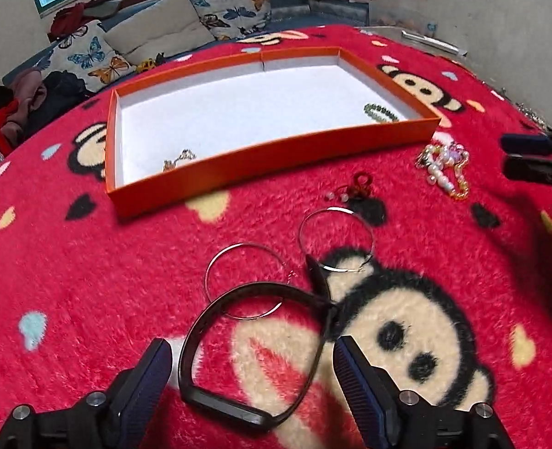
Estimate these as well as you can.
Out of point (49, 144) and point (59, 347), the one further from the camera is point (49, 144).
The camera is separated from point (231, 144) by 23.6 centimeters.
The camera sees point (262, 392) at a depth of 12.3 centimeters.
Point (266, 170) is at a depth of 21.1 centimeters.
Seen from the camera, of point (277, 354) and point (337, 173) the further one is point (337, 173).
